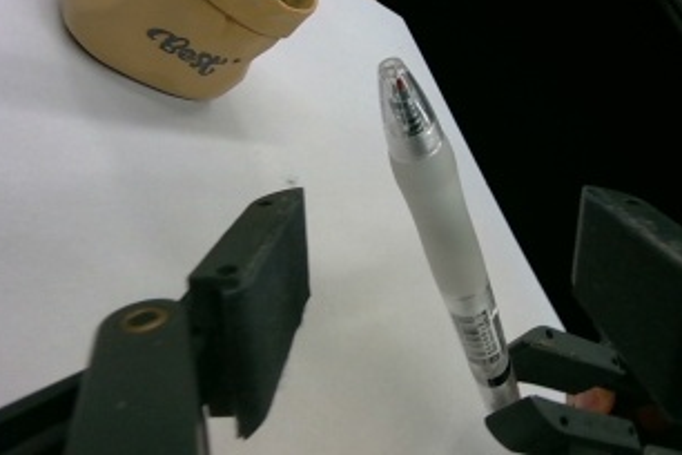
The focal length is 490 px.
required jaw opening for the frosted white pen at (424, 163) (cm) = 1.0
distance from camera to the frosted white pen at (424, 163) (cm) = 8.4
